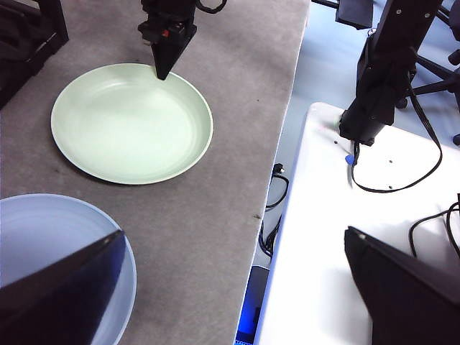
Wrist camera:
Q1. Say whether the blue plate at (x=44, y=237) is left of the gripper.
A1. Yes.

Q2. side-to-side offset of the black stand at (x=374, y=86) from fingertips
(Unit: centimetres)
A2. Right by 18.7 centimetres.

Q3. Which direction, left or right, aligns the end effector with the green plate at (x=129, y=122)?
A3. Left.

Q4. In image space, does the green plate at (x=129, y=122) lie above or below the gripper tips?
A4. Above.

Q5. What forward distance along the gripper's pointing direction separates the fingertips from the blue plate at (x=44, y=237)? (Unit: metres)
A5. Roughly 0.185 metres.

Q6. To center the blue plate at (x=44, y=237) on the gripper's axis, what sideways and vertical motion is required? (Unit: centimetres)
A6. Left by 20.1 centimetres / down by 11.3 centimetres.

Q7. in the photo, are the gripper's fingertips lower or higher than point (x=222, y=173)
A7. Lower.

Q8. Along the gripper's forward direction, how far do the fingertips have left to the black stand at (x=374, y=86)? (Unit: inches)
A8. Roughly 13.4 inches.

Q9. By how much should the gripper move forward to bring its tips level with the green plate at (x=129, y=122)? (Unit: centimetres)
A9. Roughly 33.2 centimetres.

